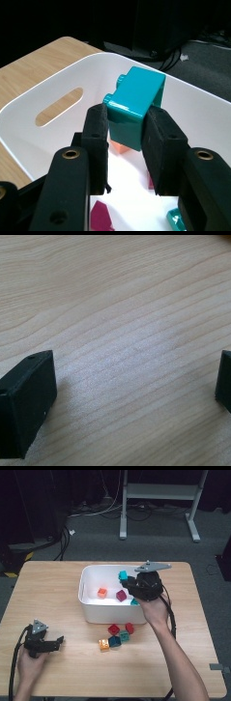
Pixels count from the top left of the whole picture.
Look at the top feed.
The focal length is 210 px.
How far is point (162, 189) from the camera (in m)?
0.080
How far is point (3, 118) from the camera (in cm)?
21.9
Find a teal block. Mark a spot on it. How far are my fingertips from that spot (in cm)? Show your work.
Where the fingertips would meet: at (124, 127), depth ≈ 11.2 cm
Teal block: at (134, 107), depth ≈ 10.0 cm
Forward = object depth − fingertip depth = 10.0 − 11.2 = -1.2 cm
Right of the fingertips ≈ 0.4 cm
Down from the fingertips ≈ -1.0 cm
Straight-line distance = √(forward² + right² + down²) = √((-1.2)² + 0.4² + (-1.0)²) = 1.6 cm
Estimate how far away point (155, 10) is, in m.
1.392
